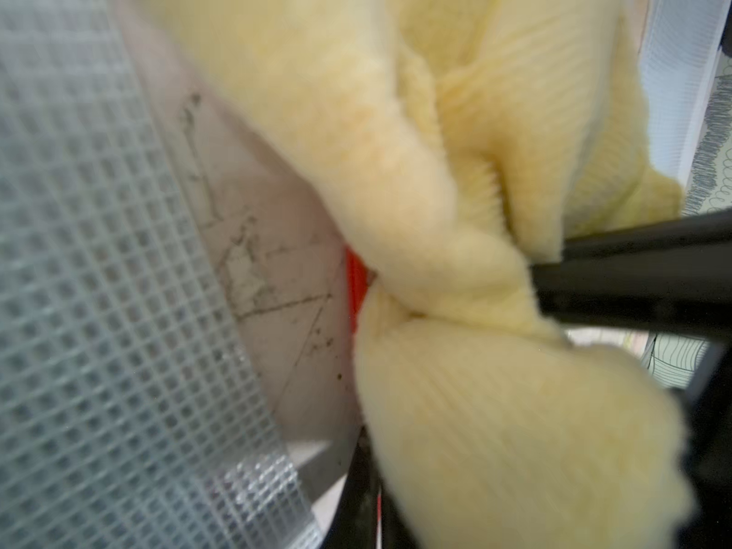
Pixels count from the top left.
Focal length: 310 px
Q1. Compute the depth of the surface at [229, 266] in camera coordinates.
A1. Estimated at 0.058 m.

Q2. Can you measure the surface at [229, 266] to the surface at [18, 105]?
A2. My estimate is 0.031 m.

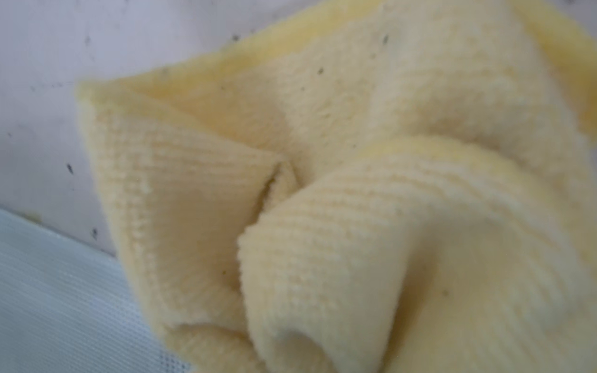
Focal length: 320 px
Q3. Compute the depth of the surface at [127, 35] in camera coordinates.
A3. Estimated at 0.097 m.

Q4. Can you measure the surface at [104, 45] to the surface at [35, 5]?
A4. My estimate is 0.027 m.

